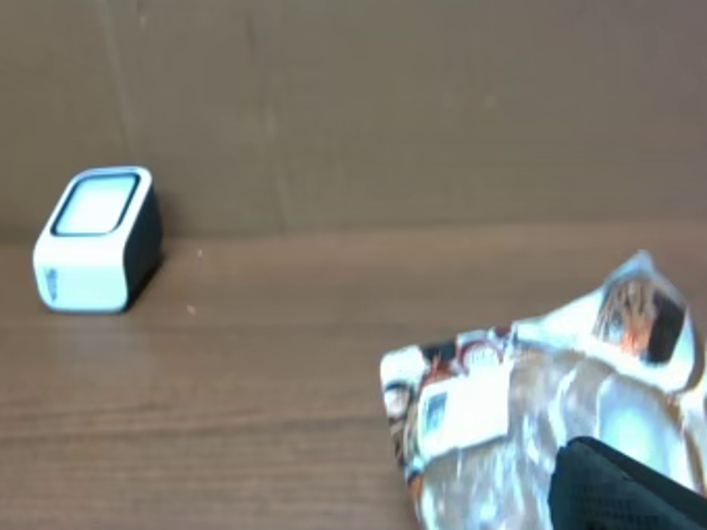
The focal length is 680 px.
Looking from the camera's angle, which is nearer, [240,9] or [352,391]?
[352,391]

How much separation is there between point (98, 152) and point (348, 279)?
29.1 cm

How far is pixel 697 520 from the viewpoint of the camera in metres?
0.08

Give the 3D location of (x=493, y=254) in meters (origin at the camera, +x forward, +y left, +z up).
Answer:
(0.578, -0.111, 0.009)

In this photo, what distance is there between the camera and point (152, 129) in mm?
627

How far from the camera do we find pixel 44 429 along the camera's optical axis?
433mm

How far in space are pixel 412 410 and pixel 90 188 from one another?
40.2cm

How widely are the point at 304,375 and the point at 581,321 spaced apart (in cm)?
21.2

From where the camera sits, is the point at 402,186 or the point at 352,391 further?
the point at 402,186

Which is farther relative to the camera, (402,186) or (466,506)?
(402,186)

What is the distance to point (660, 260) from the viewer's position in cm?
54.4

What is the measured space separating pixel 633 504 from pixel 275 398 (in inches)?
14.65

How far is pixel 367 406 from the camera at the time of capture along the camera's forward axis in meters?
0.43

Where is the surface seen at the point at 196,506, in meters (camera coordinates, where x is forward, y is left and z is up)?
(0.370, 0.087, -0.133)

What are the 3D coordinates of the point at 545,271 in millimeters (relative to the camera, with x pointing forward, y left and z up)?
(548, -143, -4)

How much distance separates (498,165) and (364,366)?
0.773ft

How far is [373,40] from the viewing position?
1.842 ft

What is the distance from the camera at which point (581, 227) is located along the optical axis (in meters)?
0.60

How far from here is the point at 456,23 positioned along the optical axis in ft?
1.80

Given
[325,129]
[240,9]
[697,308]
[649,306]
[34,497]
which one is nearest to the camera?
[649,306]

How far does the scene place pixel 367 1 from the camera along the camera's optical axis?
546mm

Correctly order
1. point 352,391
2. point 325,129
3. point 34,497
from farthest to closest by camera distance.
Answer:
point 325,129 > point 352,391 > point 34,497

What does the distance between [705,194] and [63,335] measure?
0.53 m
